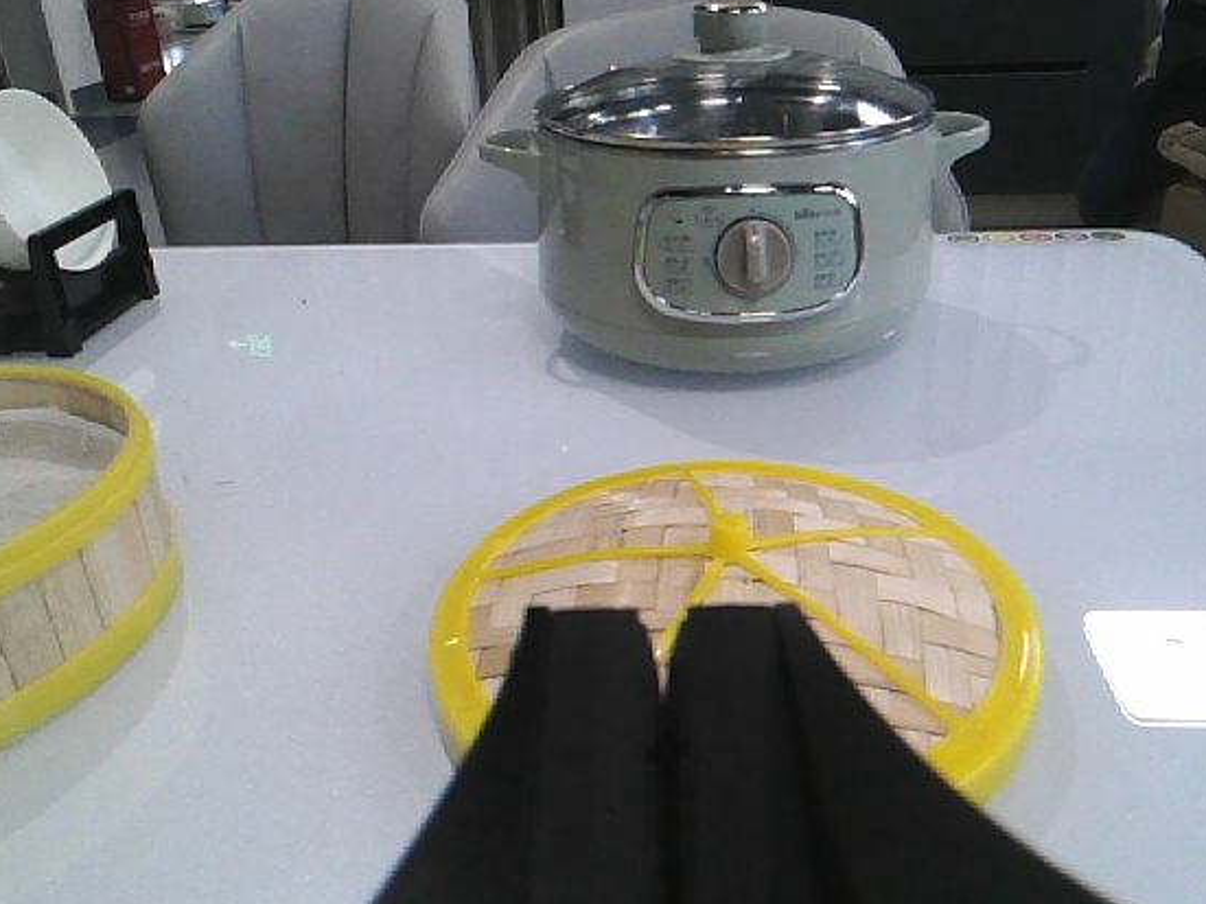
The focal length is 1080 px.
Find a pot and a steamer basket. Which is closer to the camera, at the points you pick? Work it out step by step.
Pot: at (734, 191), depth ≈ 55.2 cm
Steamer basket: at (62, 596), depth ≈ 38.2 cm
Depths: 38.2 < 55.2
Closer: steamer basket
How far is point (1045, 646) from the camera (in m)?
0.40
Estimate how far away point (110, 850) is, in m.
0.33
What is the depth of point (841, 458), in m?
0.54
